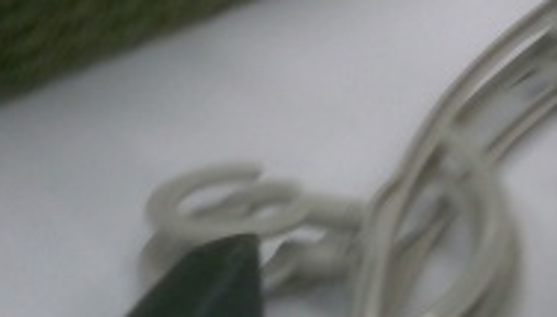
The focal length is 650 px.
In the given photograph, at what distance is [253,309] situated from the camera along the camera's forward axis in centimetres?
9.7

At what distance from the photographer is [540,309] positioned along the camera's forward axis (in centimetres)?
23.1

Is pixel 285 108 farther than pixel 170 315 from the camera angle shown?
Yes

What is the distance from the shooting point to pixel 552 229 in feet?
0.850

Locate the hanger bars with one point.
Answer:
(487, 262)

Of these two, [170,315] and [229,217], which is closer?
[170,315]

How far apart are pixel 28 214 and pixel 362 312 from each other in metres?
0.164

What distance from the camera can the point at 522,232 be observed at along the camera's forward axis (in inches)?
10.26

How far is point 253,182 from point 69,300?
0.090 m

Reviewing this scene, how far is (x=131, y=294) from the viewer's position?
264 mm

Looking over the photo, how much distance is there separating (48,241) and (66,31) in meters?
0.127

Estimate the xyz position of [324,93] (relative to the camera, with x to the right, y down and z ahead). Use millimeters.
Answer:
(25, -34, 350)

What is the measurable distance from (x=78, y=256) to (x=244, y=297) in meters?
0.205

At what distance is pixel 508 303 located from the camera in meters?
0.232

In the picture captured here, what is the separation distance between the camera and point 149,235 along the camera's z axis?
0.287 m

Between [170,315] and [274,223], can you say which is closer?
[170,315]

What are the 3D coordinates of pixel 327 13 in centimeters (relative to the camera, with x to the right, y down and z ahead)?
(3.2, -8.9, 41.0)

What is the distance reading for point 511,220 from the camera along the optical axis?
0.250 m
